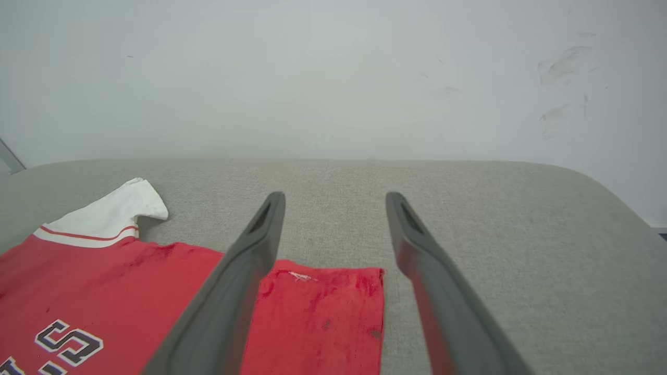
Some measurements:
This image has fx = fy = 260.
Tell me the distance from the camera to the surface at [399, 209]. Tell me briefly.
Close to 93 millimetres.
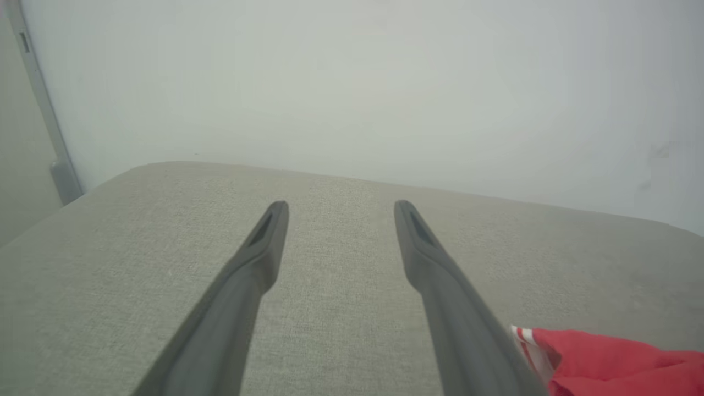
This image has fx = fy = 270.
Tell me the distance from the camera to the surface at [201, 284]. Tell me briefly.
Close to 233 millimetres.
